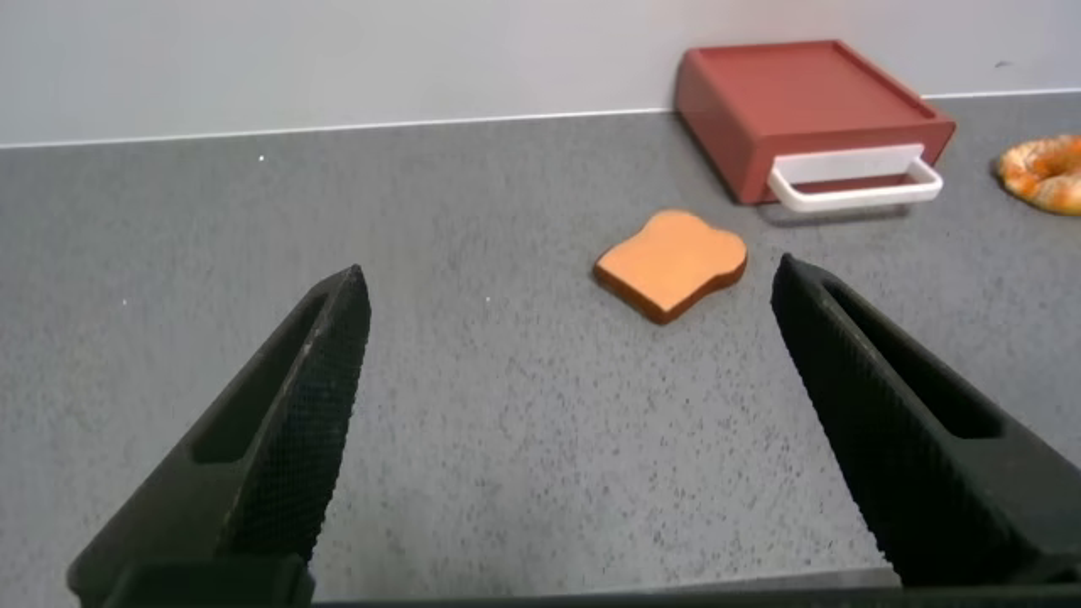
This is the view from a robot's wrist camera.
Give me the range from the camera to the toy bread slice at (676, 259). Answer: About 46 cm
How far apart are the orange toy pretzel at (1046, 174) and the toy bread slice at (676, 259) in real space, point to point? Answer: About 42 cm
